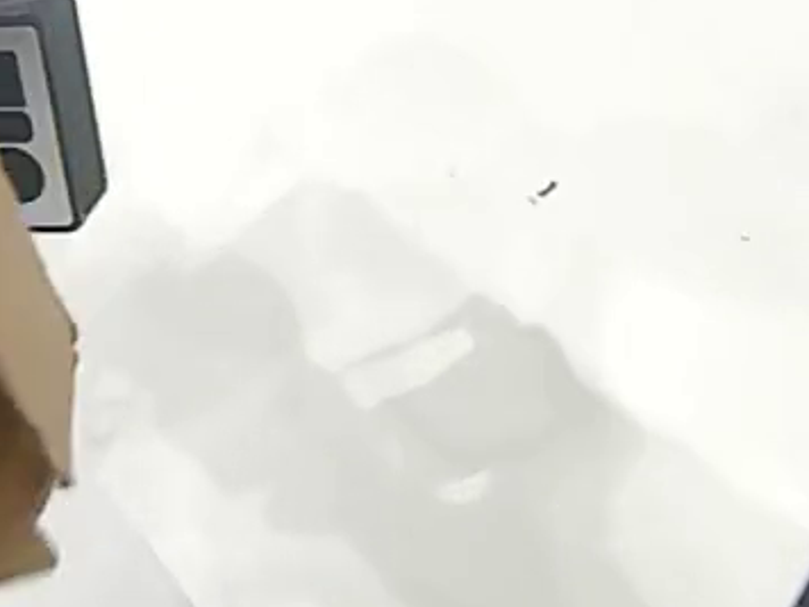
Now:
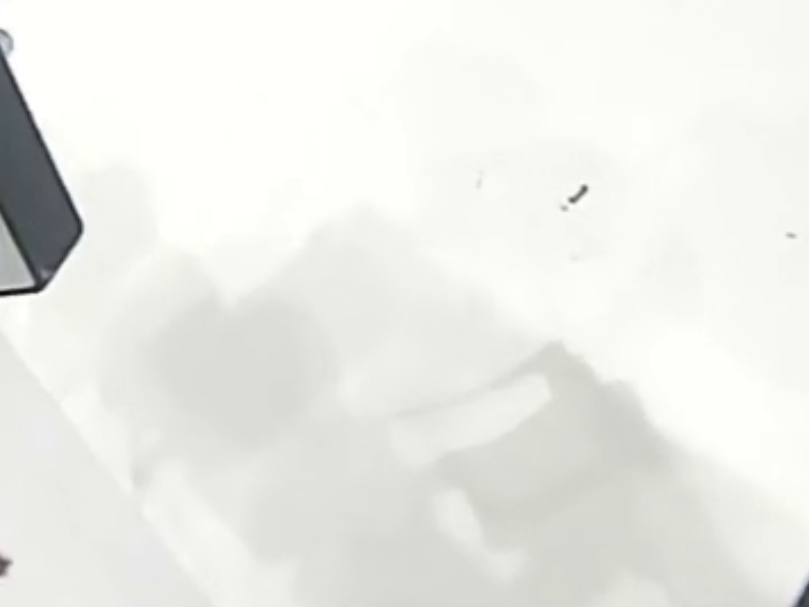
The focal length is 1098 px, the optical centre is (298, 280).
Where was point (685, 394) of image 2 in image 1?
[638, 376]
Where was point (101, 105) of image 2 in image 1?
hidden
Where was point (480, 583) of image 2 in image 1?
[434, 545]
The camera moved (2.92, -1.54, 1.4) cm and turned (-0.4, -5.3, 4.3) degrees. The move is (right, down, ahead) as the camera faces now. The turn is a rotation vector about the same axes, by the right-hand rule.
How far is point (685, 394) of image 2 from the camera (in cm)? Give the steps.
Same point in image 1: (638, 376)
Lens distortion: small
Without the rotation = (638, 376) rotated by (0.4, 5.3, -4.3) degrees = (759, 341)
Shift in x = 759 - 685 = 74 px
Pixels from centre = 759 - 298 = 461 px
Depth = (focal length * move right - pixels from centre * move ahead) / shift = (1098 * 2.92 - 461 * 1.4) / 74 = (3206.16 - 645.4) / 74 = 2560.76 / 74 = 34.6 cm
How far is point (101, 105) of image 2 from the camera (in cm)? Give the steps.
Same point in image 1: hidden, so can't triangulate
Depth ≈ 59.6 cm
